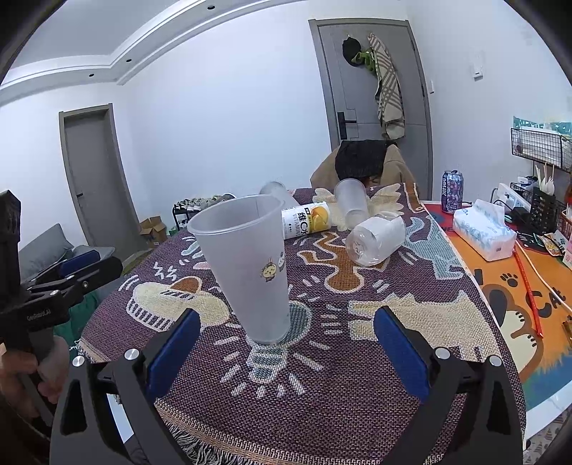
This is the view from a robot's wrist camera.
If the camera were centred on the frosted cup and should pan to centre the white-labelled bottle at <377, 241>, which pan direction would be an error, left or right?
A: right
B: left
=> B
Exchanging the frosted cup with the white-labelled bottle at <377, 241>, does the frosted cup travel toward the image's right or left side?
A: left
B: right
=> B
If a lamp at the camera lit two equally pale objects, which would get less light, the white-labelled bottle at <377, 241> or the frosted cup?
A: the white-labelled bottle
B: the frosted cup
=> A
